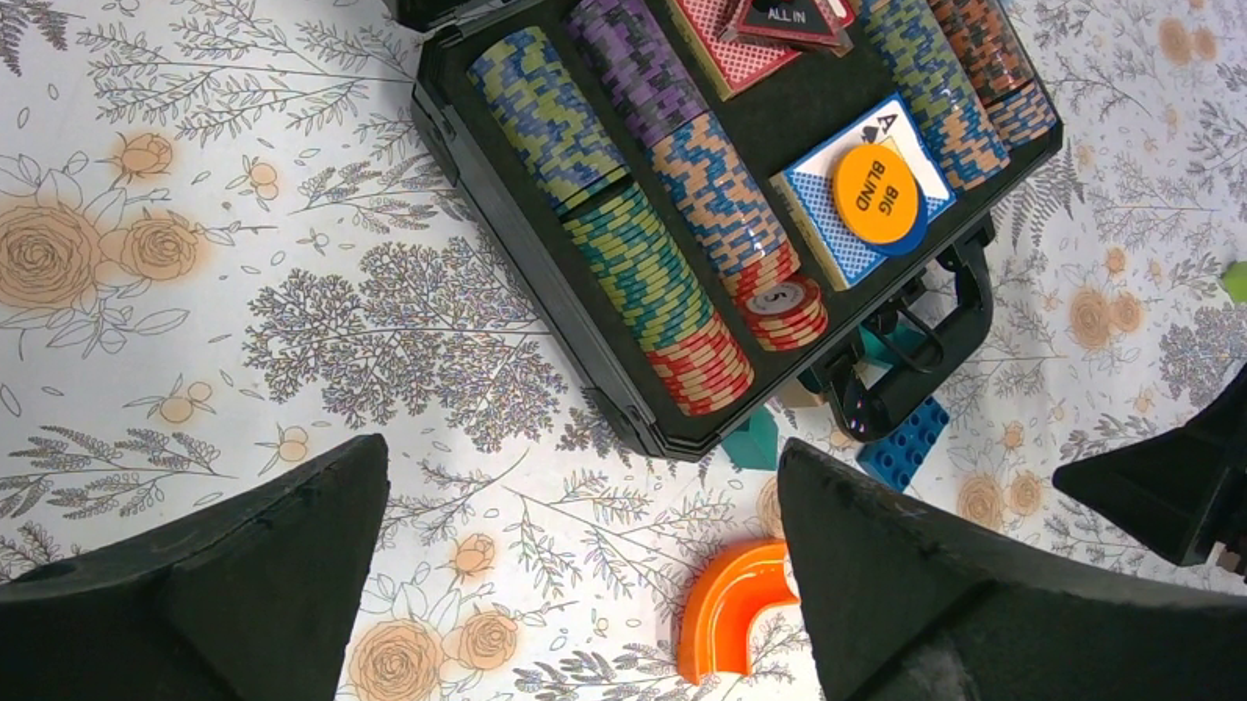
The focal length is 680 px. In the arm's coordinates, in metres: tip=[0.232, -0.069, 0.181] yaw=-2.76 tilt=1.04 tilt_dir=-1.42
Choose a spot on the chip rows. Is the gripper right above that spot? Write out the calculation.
Chip rows: at (656, 279)
Where the gripper would land: (448, 449)
Offset right in the image ≈ 0.071 m
Offset up in the image ≈ 0.070 m
Image right, in the arm's axes = (cos(yaw), sin(yaw)) = (cos(-2.76), sin(-2.76)) = (-0.928, -0.372)
Image up, in the arm's axes = (-sin(yaw), cos(yaw)) = (0.372, -0.928)
Move = offset right · image right + offset up · image up = 0.071 · (-0.928, -0.372) + 0.070 · (0.372, -0.928) = (-0.040, -0.091) m
New position = tip + move = (0.232, -0.069) + (-0.040, -0.091) = (0.192, -0.160) m
Distance to move = √((-0.040)² + (-0.091)²) = 0.099 m
Lined up (within 0.02 m)? 0.099 ≥ 0.02, so no
